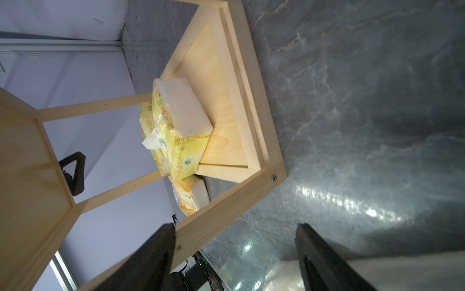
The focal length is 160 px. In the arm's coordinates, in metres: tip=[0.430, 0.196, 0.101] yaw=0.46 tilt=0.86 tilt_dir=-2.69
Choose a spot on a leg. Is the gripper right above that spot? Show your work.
Leg: pixel (226, 209)
Spot straight below the gripper: (308, 172)
Gap right in the image: about -0.025 m
Gap up in the image: about -0.012 m
Image right, in the arm's axes = (cos(yaw), sin(yaw)) = (cos(0.46), sin(0.46)) = (0.896, 0.444)
Image up, in the arm's axes = (-sin(yaw), cos(yaw)) = (-0.444, 0.896)
Move = gap right * image right + gap up * image up = -0.025 * (0.896, 0.444) + (-0.012) * (-0.444, 0.896) = (-0.017, -0.022) m
New position = tip + move = (0.430, 0.196) + (-0.017, -0.022) = (0.413, 0.174) m
Length of the move = sqrt((-0.017)^2 + (-0.022)^2) = 0.028 m
Lined up (within 0.02 m)? 0.028 >= 0.02, so no
